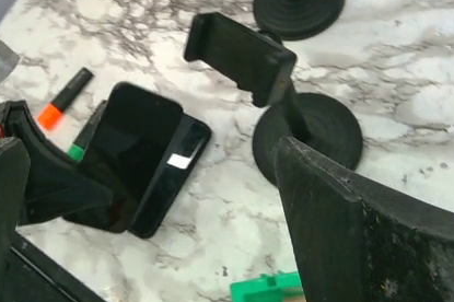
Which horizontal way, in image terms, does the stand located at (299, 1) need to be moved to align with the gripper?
left
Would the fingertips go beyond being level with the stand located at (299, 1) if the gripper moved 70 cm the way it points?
yes
